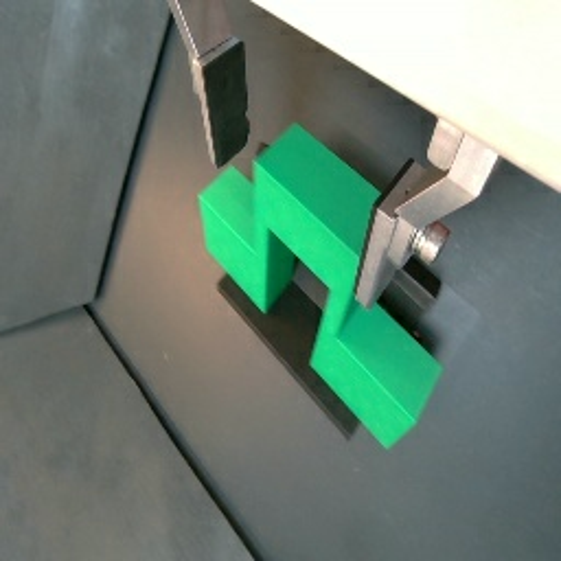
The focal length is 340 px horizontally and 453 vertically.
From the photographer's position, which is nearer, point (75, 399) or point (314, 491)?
point (314, 491)

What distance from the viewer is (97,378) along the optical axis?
0.356 m

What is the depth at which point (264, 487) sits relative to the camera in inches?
11.49

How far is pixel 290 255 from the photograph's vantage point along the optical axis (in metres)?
0.227

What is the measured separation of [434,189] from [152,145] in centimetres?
28.4

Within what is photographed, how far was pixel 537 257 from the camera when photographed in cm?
18.6

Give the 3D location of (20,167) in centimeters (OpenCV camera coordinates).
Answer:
(-23.3, -7.7, 31.1)

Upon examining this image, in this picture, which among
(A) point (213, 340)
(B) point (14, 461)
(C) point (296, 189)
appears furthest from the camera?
(B) point (14, 461)

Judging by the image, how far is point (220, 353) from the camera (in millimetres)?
301

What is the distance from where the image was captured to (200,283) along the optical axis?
1.001 feet

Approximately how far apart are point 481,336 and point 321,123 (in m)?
0.145

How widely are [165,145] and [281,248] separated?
0.164 meters

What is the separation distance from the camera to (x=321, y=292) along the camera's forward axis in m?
0.242

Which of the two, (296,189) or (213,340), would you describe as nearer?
(296,189)

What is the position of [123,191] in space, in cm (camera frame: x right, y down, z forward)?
(-15.2, -6.7, 34.4)

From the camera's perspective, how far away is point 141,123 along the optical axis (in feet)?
1.055

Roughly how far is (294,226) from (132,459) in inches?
10.44

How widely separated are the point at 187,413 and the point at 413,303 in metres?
0.223

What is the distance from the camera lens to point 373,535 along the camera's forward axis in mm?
247

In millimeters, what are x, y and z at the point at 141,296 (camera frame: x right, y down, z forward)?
(-135, 13, 345)

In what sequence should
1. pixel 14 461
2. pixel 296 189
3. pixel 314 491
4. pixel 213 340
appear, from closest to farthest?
pixel 296 189 < pixel 314 491 < pixel 213 340 < pixel 14 461

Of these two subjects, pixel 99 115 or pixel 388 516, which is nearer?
pixel 388 516

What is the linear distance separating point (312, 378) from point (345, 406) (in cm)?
2.4
